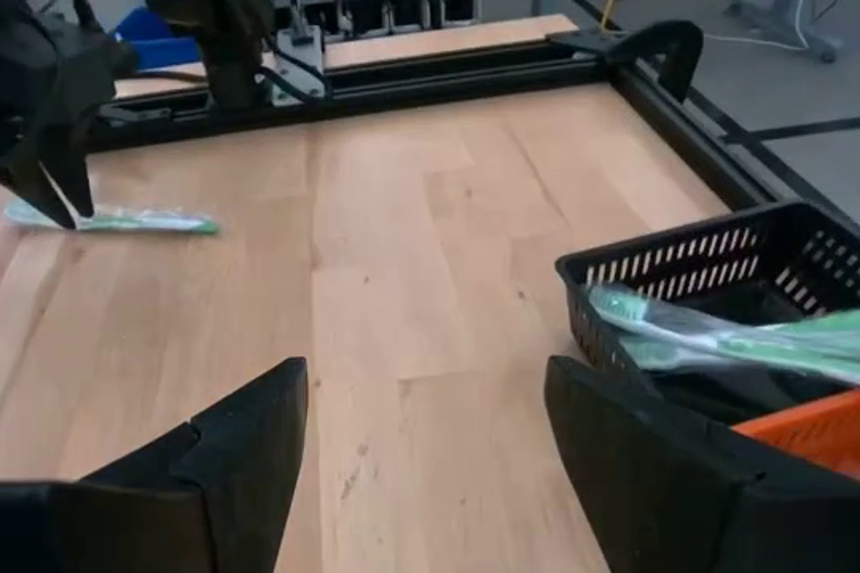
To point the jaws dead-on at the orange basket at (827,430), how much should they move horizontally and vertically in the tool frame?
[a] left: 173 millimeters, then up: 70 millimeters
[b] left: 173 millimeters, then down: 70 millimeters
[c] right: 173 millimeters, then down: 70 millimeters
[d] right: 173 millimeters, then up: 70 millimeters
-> c
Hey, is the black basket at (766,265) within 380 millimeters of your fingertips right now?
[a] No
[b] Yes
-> b
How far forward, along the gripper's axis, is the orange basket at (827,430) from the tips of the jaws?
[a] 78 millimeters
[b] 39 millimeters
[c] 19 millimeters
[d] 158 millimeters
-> a
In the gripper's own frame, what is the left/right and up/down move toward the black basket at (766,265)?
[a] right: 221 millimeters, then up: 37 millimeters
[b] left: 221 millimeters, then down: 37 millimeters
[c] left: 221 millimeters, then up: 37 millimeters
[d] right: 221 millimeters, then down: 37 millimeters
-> d
